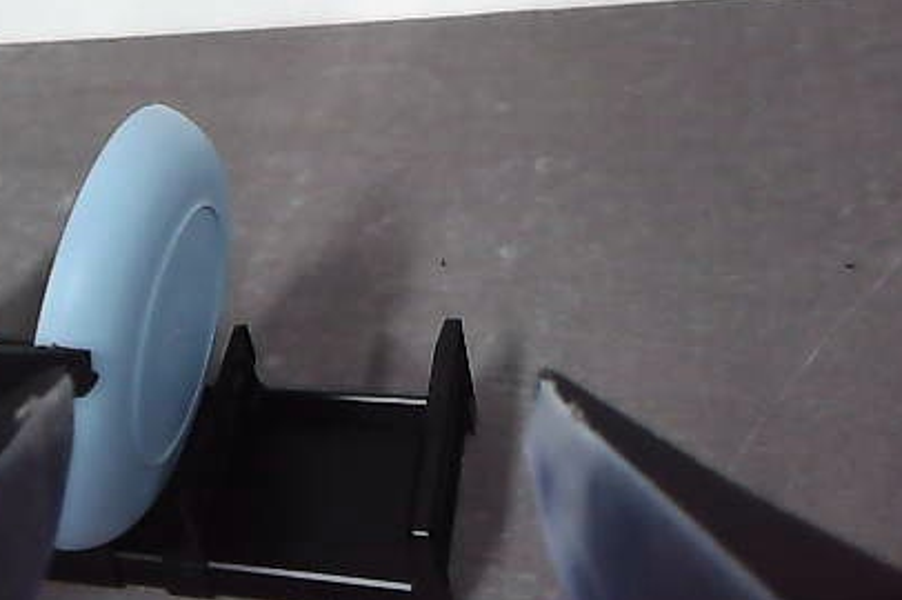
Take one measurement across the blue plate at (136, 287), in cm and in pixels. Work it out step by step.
Real size ≈ 18.4 cm
Edge pixels: (75, 547), (177, 114)
Size in pixels = √((177 − 75)² + (547 − 114)²) = 445 px
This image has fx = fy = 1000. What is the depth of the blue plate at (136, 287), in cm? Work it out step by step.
Distance from the camera = focal length × real size ÷ size in pixels = 1000 × 18.4 ÷ 445 = 41.3 cm
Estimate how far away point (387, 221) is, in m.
0.662
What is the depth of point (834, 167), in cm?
61.3
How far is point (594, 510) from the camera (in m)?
0.110
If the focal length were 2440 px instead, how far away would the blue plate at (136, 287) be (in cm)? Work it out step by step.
Distance from the camera = focal length × real size ÷ size in pixels = 2440 × 18.4 ÷ 445 = 100.9 cm
